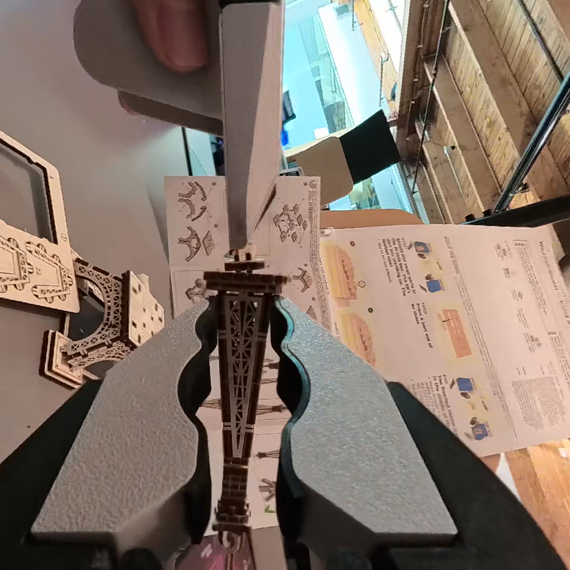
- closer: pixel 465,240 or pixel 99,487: pixel 99,487
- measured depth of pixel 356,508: 6 cm
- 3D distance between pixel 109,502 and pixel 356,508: 4 cm
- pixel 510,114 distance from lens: 515 cm
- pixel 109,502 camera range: 6 cm
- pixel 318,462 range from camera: 7 cm
